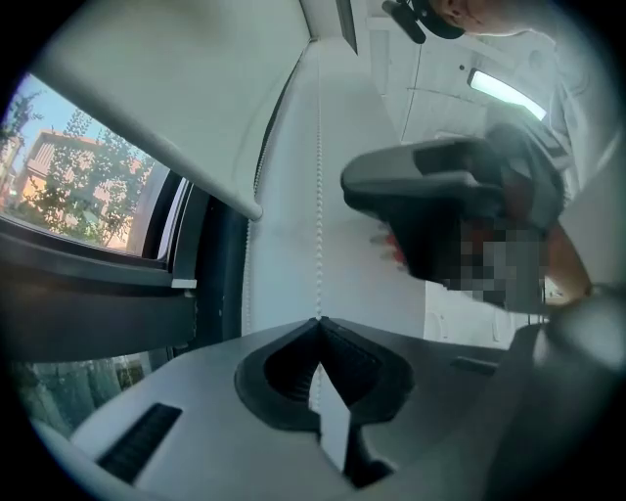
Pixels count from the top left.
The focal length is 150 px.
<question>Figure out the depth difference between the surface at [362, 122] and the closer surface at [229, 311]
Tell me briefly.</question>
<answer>1.7 inches.</answer>
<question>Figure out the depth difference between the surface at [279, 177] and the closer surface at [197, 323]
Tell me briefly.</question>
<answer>2.2 inches.</answer>
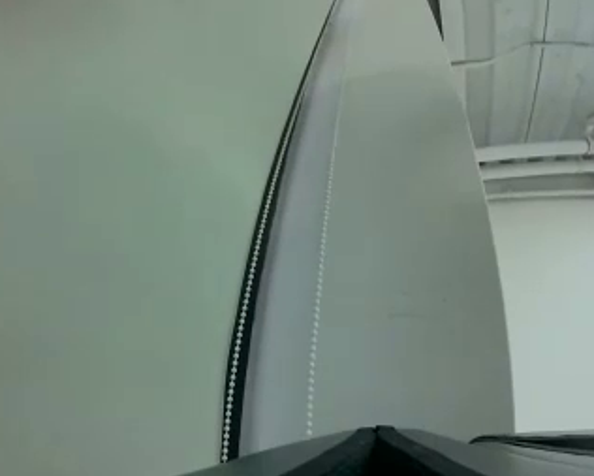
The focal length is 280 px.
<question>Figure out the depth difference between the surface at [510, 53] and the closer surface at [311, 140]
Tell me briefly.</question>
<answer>30.4 inches.</answer>
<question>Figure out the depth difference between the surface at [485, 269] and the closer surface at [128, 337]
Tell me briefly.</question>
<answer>1.4 inches.</answer>
